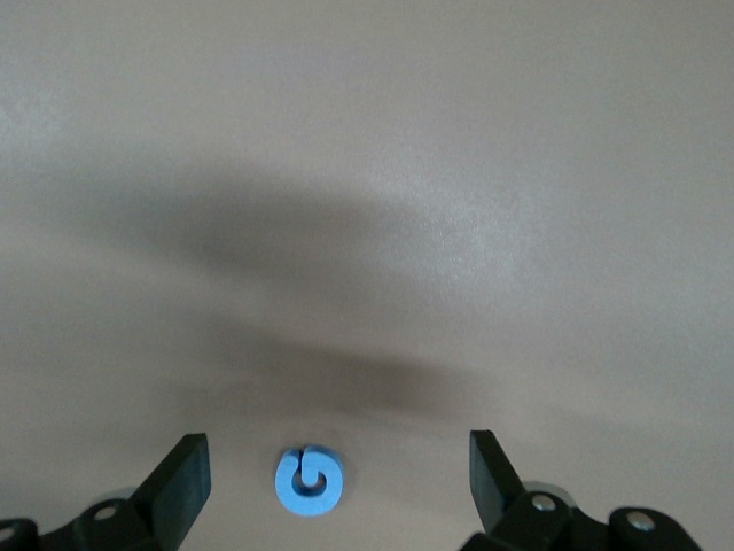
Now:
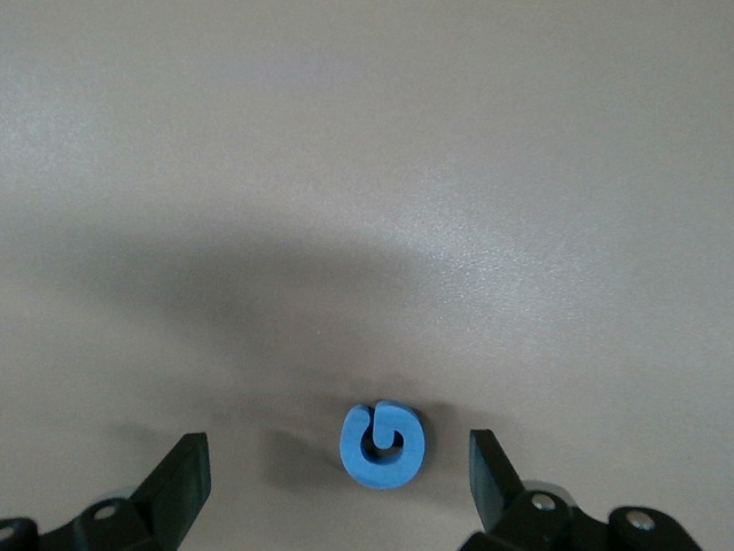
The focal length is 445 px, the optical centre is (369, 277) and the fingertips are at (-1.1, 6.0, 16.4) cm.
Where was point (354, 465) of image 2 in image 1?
[286, 497]
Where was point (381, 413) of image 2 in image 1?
[307, 458]
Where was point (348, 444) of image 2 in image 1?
[281, 482]
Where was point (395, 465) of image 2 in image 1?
[319, 498]
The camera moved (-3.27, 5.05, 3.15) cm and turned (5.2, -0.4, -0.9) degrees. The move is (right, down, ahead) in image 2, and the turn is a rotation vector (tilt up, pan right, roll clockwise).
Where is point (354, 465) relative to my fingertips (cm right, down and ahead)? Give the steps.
Same point in image 1: (286, 497)
Lens distortion: small
Without the rotation = (286, 497) rotated by (-5.2, 0.4, 0.9) degrees = (281, 548)
Parallax in y = 548 − 465 = 83 px
Pixels from centre = 548 − 277 = 271 px
Depth = (focal length × move down − pixels from centre × move ahead) / parallax = (445 × 5.05 − 271 × 3.15) / 83 = (2247.25 − 853.65) / 83 = 1393.6 / 83 = 16.8 cm
Right of the camera = (x − centre x) × depth / focal length = (354 − 369) × 16.8 / 445 = -0.6 cm
Down from the camera = (y − centre y) × depth / focal length = (465 − 277) × 16.8 / 445 = 7.1 cm
From the fingertips = (right, down, depth) − fingertips = (-0.6, 7.1, 16.8) − (-1.1, 6.0, 16.4) = (0.5, 1.1, 0.4) cm
Between the fingers? maybe
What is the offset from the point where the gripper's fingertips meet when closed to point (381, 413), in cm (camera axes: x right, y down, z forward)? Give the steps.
Same point in image 1: (307, 458)
Lens distortion: small
Without the rotation = (307, 458) rotated by (-5.2, 0.4, 0.9) degrees = (304, 506)
Parallax in y = 506 − 413 = 93 px
Pixels from centre = 506 − 277 = 229 px
Depth = (focal length × move down − pixels from centre × move ahead) / parallax = (445 × 5.05 − 229 × 3.15) / 93 = (2247.25 − 721.35) / 93 = 1525.9 / 93 = 16.4 cm
Right of the camera = (x − centre x) × depth / focal length = (381 − 369) × 16.4 / 445 = 0.4 cm
Down from the camera = (y − centre y) × depth / focal length = (413 − 277) × 16.4 / 445 = 5.0 cm
From the fingertips = (right, down, depth) − fingertips = (0.4, 5.0, 16.4) − (-1.1, 6.0, 16.4) = (1.5, -1.0, 0.0) cm
Between the fingers? yes
